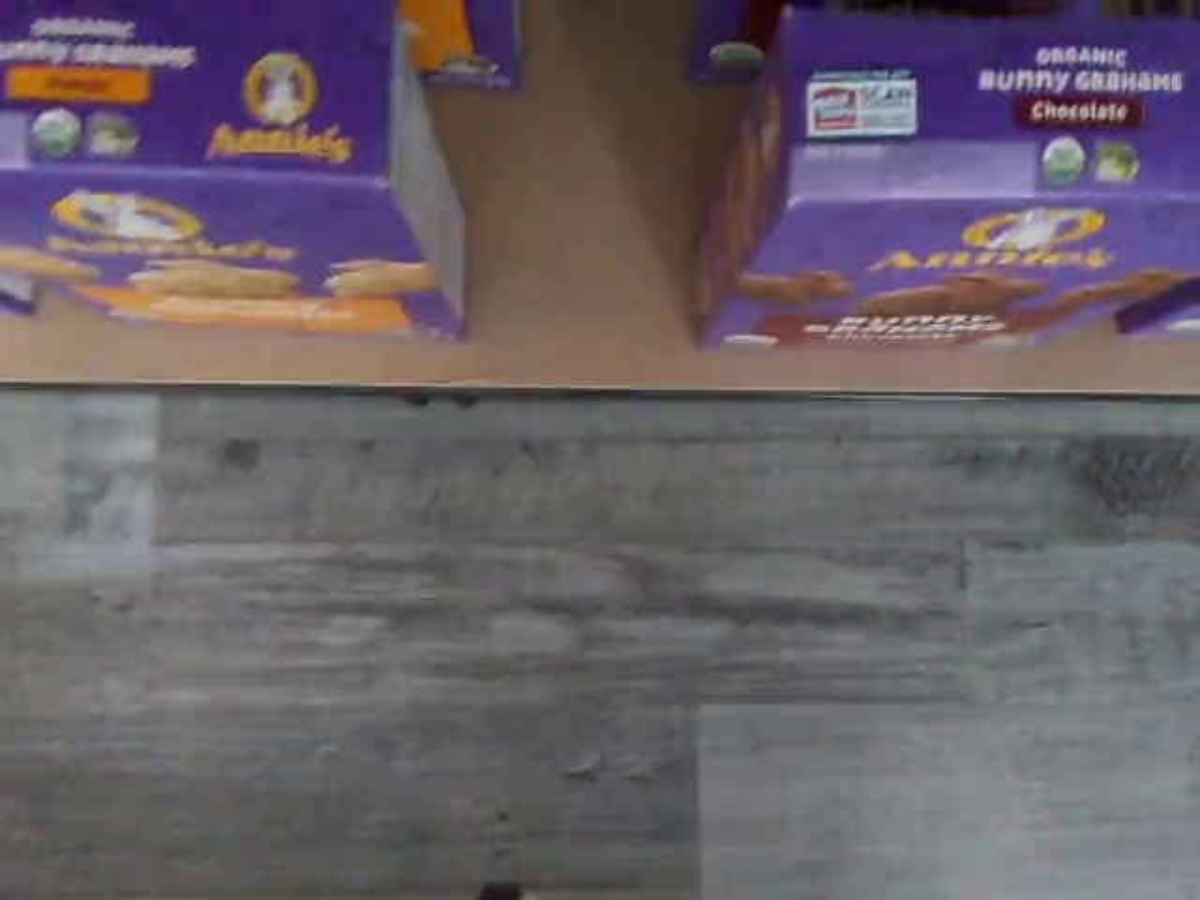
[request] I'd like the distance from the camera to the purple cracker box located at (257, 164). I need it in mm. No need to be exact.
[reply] 259 millimetres
